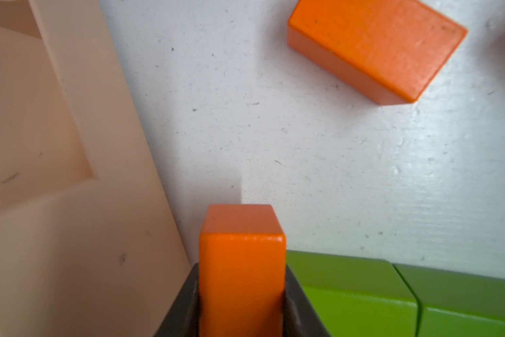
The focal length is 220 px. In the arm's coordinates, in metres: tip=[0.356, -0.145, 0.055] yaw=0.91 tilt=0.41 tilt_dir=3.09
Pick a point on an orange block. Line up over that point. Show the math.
Orange block: pixel (241, 265)
Spot straight below the gripper: (238, 275)
Gap right in the image ≈ 0.006 m
Gap up in the image ≈ 0.018 m
Image right, in the arm's axes = (cos(yaw), sin(yaw)) = (cos(0.91), sin(0.91)) = (0.614, 0.790)
Image up, in the arm's axes = (-sin(yaw), cos(yaw)) = (-0.790, 0.614)
Move = gap right × image right + gap up × image up = 0.006 × (0.614, 0.790) + 0.018 × (-0.790, 0.614) = (-0.011, 0.016) m
Target = tip + move = (0.356, -0.145) + (-0.011, 0.016) = (0.345, -0.129) m
Length of the move = √((-0.011)² + 0.016²) = 0.019 m
Already lined up (within 0.02 m)? 0.019 < 0.02, so yes
